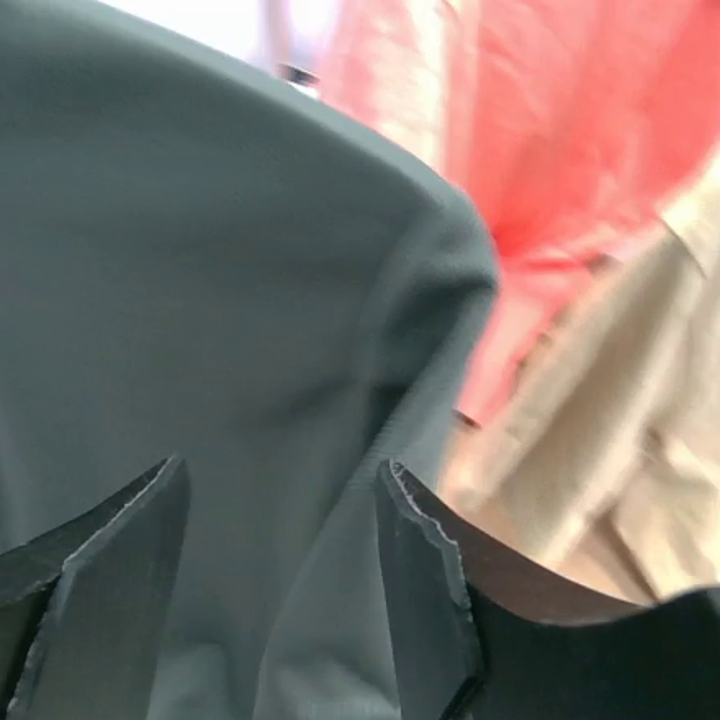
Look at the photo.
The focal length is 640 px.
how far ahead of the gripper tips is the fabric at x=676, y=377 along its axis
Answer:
12.3 cm
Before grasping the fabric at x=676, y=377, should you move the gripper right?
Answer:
yes
